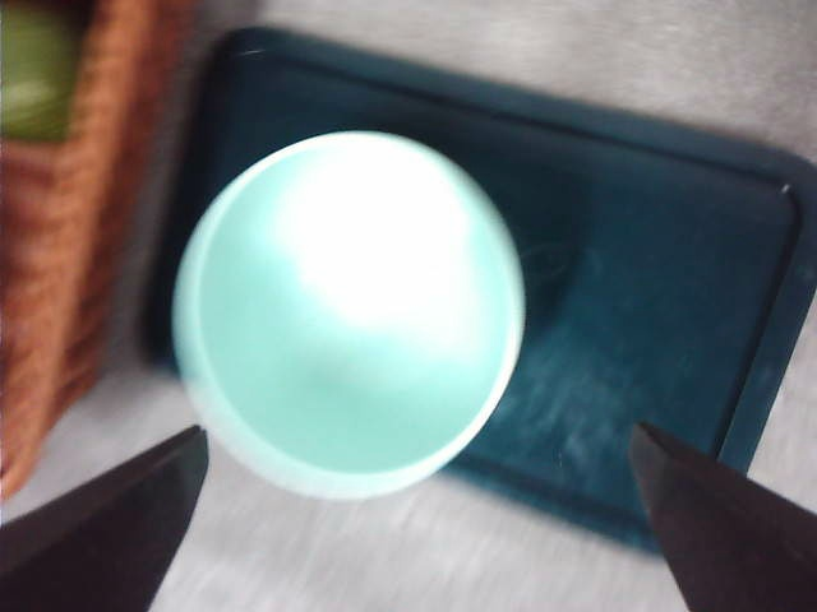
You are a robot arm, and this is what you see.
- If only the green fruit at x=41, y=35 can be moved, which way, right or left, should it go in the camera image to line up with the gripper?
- Right.
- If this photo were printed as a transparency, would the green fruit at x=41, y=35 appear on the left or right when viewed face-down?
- Right.
